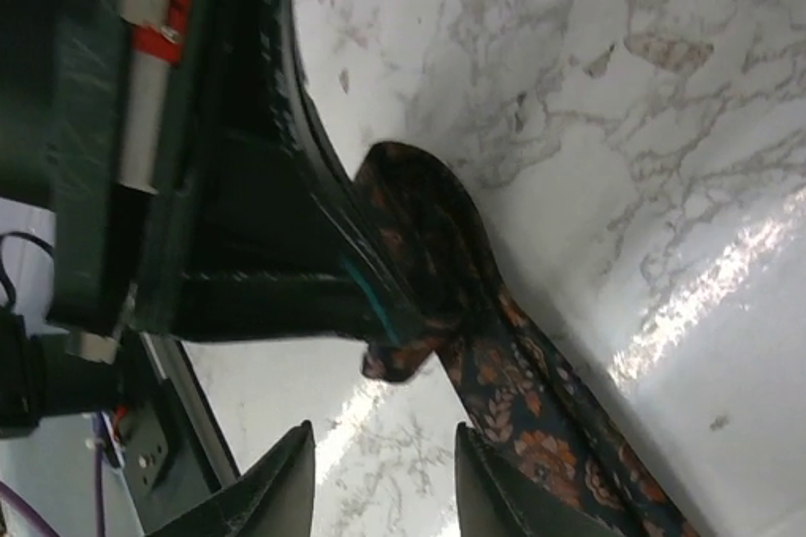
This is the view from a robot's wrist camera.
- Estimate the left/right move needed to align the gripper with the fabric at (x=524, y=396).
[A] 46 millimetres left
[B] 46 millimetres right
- B
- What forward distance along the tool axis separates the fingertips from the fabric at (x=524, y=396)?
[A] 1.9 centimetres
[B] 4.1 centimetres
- B
